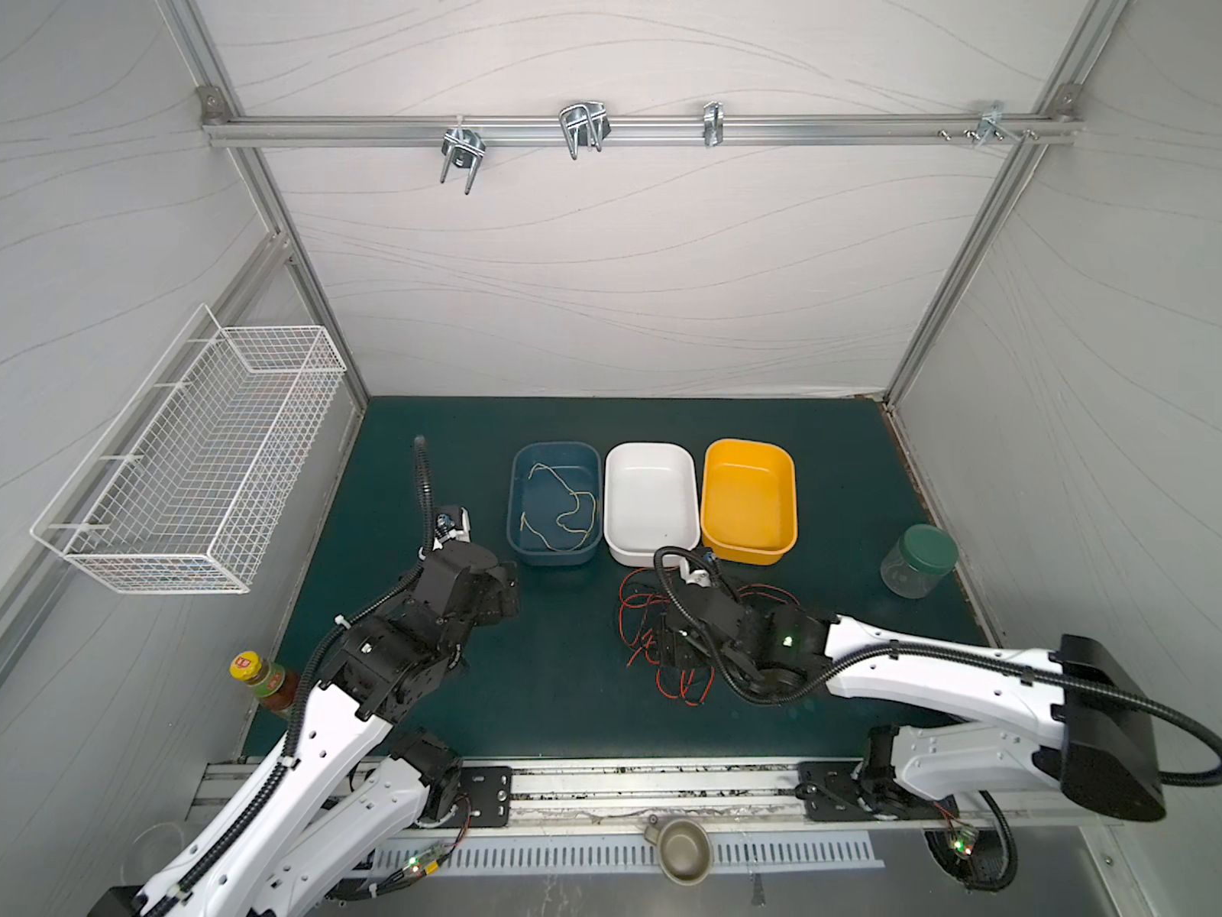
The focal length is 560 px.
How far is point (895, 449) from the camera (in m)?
1.166
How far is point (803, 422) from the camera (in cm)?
120.4
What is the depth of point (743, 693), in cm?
57.2
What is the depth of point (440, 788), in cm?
64.5
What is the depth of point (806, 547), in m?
0.931
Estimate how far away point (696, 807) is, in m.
0.743
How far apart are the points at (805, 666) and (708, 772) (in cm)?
34.9
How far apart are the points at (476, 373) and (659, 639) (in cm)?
79.0
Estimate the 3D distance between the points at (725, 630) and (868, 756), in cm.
28.7
